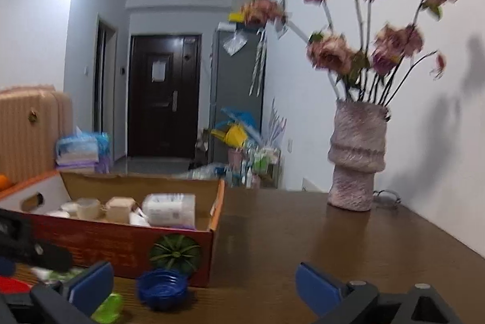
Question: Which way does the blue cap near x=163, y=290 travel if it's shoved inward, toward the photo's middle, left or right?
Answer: right

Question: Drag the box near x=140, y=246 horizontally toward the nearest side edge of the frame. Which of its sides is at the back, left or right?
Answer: right

